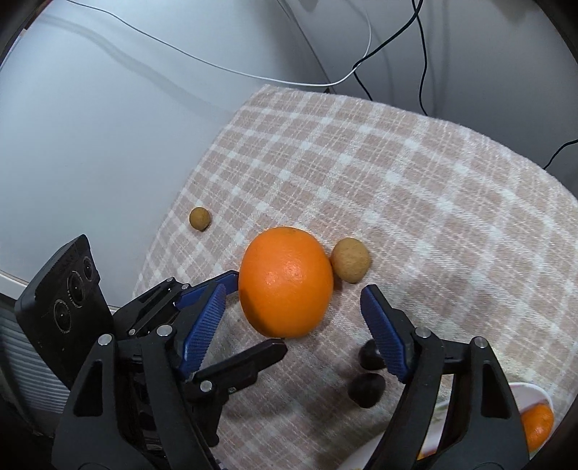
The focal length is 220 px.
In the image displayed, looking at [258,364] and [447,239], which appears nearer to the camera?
[258,364]

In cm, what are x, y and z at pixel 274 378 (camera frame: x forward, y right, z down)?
(15.2, -1.3, 12.2)

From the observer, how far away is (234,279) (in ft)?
0.566

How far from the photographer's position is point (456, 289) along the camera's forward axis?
0.385 ft

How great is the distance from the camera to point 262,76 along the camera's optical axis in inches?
12.39

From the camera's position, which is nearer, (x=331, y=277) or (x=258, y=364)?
(x=258, y=364)

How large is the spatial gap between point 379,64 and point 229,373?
444mm

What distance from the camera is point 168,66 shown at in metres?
0.204

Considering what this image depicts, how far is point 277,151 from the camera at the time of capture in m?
0.235

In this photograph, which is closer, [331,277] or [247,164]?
[331,277]

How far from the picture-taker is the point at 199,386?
0.083m

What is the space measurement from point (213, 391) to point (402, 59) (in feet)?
1.440

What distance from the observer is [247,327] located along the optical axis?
0.180 metres

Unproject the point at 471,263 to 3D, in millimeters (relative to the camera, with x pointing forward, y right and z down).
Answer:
(117, 127, 24)

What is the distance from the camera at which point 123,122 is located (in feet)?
0.664

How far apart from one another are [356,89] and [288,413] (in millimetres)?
518

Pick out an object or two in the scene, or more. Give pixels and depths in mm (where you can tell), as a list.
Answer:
- large orange (285, 282): 123 mm
- white plate (534, 394)
- small brown fruit (199, 218): 238 mm

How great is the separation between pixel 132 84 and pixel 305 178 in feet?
0.844
